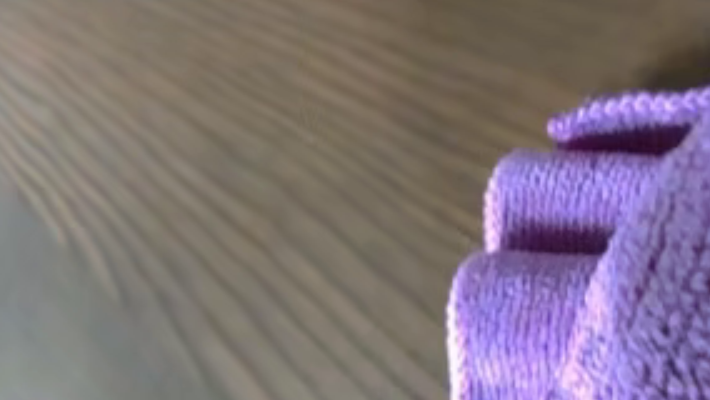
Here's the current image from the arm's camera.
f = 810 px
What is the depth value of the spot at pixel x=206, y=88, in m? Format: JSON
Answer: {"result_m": 0.298}
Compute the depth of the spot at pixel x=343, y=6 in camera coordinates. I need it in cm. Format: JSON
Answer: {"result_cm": 23.9}
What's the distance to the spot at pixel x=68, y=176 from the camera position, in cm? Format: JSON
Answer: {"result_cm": 39.2}
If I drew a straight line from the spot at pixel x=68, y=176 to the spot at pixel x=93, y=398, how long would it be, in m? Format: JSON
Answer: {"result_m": 0.103}
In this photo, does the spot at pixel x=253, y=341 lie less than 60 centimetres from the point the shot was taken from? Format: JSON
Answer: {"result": true}
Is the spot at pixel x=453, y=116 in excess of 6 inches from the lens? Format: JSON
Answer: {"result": true}
